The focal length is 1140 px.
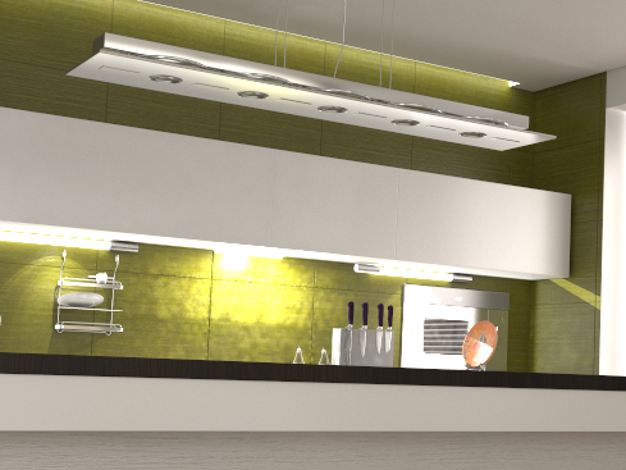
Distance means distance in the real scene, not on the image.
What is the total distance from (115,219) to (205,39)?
107cm

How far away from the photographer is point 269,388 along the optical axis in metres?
3.27

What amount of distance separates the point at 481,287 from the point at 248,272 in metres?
1.33

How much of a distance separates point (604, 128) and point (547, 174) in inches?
18.9

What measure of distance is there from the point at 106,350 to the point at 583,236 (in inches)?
95.4

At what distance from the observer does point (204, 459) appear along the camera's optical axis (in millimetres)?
3376

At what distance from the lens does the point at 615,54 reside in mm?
5347

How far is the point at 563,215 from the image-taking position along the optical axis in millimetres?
5755

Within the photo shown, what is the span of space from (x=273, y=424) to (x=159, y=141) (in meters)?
1.83

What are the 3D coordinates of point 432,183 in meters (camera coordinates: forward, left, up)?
(5.38, -0.57, 0.24)

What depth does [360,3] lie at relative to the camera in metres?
4.85

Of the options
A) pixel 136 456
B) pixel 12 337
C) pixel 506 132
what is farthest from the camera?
pixel 12 337

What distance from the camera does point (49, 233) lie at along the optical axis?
15.9ft

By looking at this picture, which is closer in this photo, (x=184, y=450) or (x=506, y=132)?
(x=184, y=450)

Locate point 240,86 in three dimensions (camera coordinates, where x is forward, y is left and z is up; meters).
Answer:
(3.59, 0.22, 0.46)

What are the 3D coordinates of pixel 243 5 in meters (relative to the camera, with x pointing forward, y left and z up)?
(5.00, 0.29, 0.99)

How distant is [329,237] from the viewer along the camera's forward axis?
510 cm

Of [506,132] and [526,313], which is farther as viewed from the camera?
[526,313]

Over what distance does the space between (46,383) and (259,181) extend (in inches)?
83.4

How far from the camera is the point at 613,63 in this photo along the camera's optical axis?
5500mm

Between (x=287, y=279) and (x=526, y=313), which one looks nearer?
(x=287, y=279)

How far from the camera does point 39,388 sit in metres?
2.97

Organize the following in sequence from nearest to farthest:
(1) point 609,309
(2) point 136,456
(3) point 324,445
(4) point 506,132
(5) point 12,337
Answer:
(2) point 136,456 → (3) point 324,445 → (4) point 506,132 → (5) point 12,337 → (1) point 609,309
